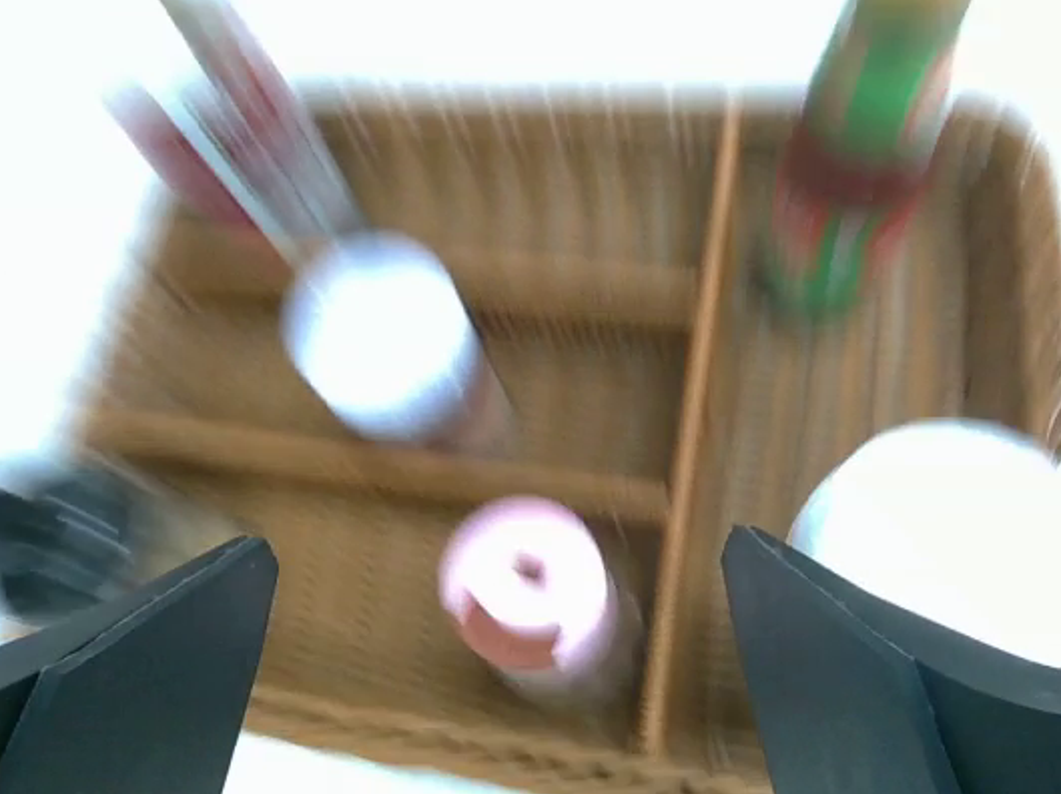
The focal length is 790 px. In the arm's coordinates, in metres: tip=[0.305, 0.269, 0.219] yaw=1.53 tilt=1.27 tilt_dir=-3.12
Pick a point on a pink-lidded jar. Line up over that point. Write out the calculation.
Pink-lidded jar: pixel (530, 592)
Spot straight below the gripper: (559, 619)
Offset right in the image ≈ -0.008 m
Offset up in the image ≈ 0.008 m
Image right, in the arm's axes = (cos(yaw), sin(yaw)) = (cos(1.53), sin(1.53)) = (0.041, 0.999)
Image up, in the arm's axes = (-sin(yaw), cos(yaw)) = (-0.999, 0.041)
Move = offset right * image right + offset up * image up = -0.008 * (0.041, 0.999) + 0.008 * (-0.999, 0.041) = (-0.008, -0.008) m
Goal = tip + move = (0.305, 0.269) + (-0.008, -0.008) = (0.297, 0.261) m
Length of the move = sqrt((-0.008)^2 + (-0.008)^2) = 0.011 m
Lined up before moving (within 0.02 m)? 0.011 < 0.02, so yes
